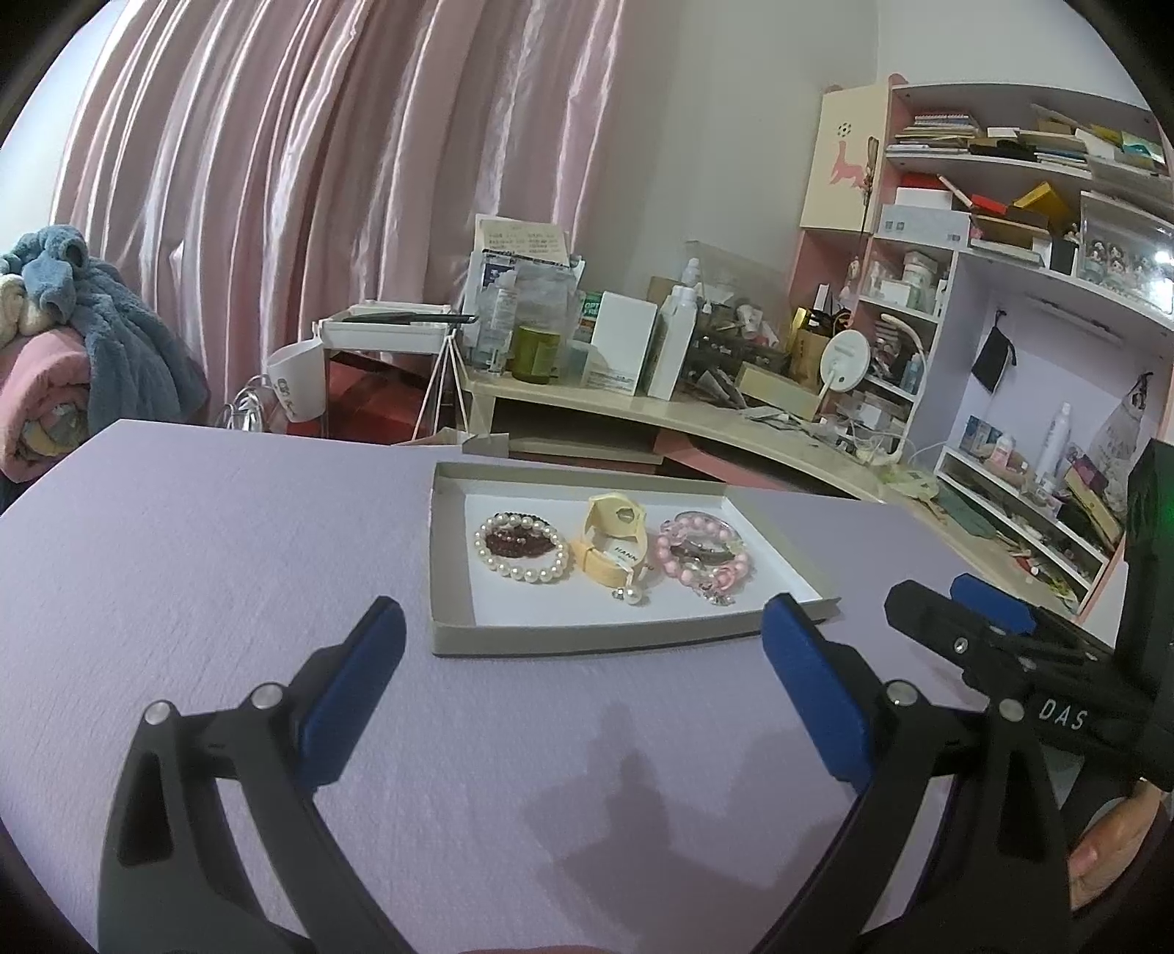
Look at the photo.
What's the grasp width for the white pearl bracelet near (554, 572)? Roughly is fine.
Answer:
I'd say 7 cm.
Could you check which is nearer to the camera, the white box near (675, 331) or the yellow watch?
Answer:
The closer one is the yellow watch.
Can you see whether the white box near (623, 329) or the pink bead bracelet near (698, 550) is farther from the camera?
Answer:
The white box is further.
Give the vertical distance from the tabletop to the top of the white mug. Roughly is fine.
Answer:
Its top is 5 cm up.
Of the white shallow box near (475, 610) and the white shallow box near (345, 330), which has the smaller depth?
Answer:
The white shallow box near (475, 610), by the look of it.
